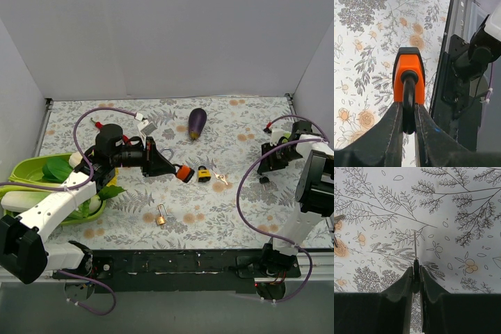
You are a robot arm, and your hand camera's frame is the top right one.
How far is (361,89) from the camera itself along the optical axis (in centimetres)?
42.2

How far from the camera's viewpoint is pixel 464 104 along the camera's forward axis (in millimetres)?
543

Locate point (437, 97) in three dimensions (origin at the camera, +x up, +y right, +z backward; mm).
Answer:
(-30, 41, -514)

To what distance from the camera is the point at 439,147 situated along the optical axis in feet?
0.267

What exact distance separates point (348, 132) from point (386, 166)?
33.2 cm

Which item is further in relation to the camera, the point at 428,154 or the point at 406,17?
the point at 406,17

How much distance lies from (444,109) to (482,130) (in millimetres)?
111

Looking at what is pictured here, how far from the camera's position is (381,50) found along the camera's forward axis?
1.575ft

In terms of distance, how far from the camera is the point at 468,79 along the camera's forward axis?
1.849 ft

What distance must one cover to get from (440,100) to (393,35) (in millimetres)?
168

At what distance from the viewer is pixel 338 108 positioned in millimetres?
386

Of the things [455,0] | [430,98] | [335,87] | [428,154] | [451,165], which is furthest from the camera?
[455,0]

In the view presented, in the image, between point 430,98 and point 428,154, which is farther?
point 430,98

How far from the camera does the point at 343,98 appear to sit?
39.8 centimetres

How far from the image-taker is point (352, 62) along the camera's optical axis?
43.3 cm

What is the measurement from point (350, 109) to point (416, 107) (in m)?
0.286

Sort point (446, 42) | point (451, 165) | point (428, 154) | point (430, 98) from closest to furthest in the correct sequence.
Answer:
point (451, 165) < point (428, 154) < point (430, 98) < point (446, 42)

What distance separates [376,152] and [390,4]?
51.1 cm

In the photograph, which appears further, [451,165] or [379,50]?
[379,50]

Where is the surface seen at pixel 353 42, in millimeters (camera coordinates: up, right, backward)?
(75, -119, -449)

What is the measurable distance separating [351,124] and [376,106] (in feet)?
0.183

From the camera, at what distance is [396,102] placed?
5.62 inches

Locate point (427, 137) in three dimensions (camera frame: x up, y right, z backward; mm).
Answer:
(-20, 4, -92)
